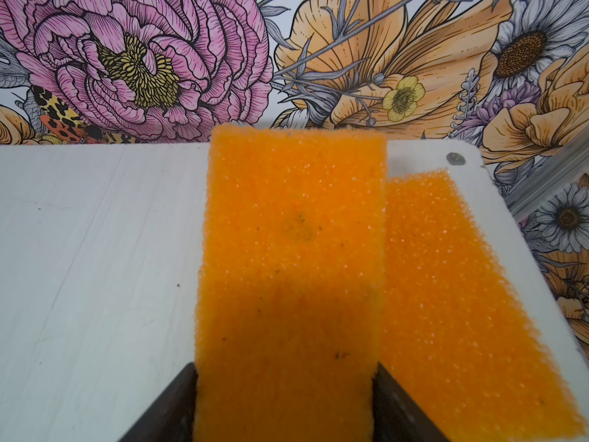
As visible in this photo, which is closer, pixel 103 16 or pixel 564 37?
pixel 103 16

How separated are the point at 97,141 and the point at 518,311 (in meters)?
0.566

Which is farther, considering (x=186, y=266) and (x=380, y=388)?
(x=186, y=266)

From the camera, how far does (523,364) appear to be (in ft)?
0.373

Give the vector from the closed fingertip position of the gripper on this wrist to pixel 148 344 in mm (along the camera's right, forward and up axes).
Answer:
(-67, 26, -3)

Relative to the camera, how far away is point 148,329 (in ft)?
0.396

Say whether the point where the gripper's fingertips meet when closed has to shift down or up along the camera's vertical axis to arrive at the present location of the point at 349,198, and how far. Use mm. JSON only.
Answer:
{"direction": "up", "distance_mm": 62}

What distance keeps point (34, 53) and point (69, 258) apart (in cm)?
34.7

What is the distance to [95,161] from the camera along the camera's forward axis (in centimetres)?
18.3

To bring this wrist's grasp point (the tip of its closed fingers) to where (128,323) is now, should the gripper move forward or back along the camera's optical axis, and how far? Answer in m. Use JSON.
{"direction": "forward", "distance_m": 0.031}

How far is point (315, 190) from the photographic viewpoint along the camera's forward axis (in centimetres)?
8.3

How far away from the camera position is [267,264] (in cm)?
7.6

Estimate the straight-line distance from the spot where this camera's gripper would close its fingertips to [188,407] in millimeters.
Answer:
33

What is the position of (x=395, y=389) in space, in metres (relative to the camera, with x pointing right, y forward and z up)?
(0.031, 0.075, -0.049)

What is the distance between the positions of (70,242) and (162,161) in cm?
7.7

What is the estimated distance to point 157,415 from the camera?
64 mm

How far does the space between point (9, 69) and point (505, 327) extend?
22.93 inches

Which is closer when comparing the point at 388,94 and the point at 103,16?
the point at 103,16

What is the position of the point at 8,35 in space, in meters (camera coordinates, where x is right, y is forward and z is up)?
(-0.352, 0.298, 0.214)

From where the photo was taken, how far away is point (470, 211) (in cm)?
15.9

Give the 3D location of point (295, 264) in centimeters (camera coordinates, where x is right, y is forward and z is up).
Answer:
(0.0, 7.6, -1.3)

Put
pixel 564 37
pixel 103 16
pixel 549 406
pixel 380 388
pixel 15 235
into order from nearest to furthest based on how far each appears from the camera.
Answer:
pixel 380 388
pixel 549 406
pixel 15 235
pixel 103 16
pixel 564 37

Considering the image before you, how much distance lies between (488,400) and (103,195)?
241 millimetres

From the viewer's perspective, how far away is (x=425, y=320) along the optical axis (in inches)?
4.83

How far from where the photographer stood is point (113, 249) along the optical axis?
0.145 m

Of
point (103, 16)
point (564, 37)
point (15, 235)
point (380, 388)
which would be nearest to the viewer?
point (380, 388)

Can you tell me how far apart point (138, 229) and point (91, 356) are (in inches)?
2.70
